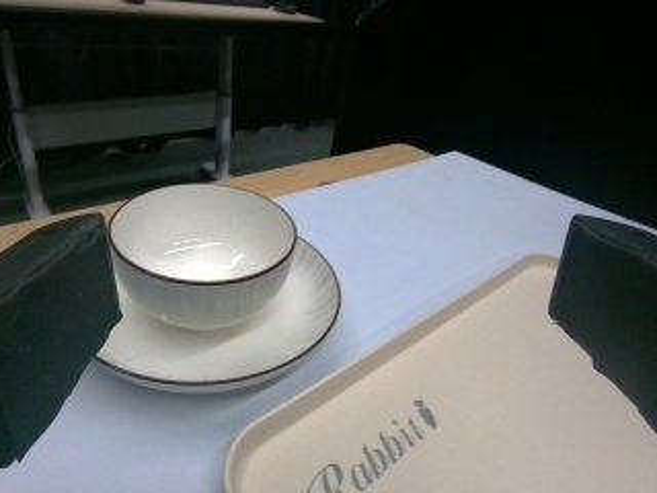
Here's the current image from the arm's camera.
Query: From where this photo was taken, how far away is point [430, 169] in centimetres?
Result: 64
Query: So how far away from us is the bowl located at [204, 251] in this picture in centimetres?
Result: 32
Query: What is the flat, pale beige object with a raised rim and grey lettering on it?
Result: It is a tray.
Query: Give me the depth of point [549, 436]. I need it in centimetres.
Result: 27
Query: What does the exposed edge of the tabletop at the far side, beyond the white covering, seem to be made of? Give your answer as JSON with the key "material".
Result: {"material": "wood"}
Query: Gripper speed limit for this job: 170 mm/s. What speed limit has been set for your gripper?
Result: Your gripper's speed limit is 170 mm/s.
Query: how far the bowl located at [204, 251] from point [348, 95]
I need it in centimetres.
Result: 129
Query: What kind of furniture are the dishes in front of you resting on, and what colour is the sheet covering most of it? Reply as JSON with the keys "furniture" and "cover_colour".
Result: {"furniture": "table", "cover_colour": "white"}
